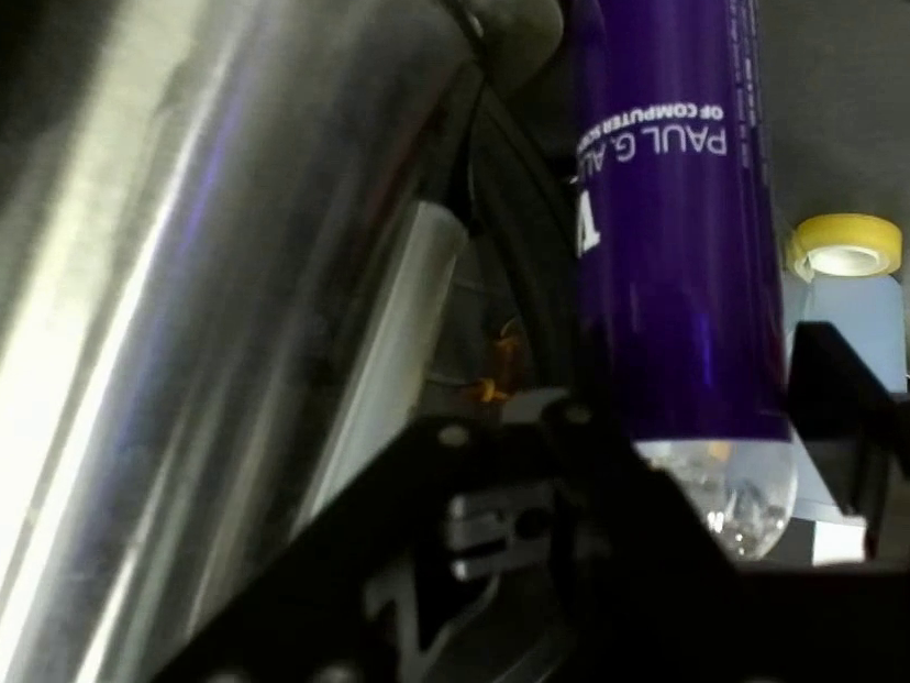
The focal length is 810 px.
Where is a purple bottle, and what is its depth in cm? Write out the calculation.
Pixel: (669, 166)
Opposite edges: (577, 239), (773, 223)
Span in the image = sqrt((773 - 577)^2 + (239 - 223)^2) = 197 px
True span ≈ 4.1 cm
Depth = focal length * true span / span in the image = 810 * 4.1 / 197 = 16.9 cm
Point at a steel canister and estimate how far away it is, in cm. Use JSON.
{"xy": [131, 222], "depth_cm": 18.6}
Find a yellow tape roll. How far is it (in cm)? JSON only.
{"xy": [850, 243], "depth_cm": 34.7}
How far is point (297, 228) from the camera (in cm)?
19.9
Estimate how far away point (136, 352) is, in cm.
18.3
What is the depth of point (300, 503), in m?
0.189
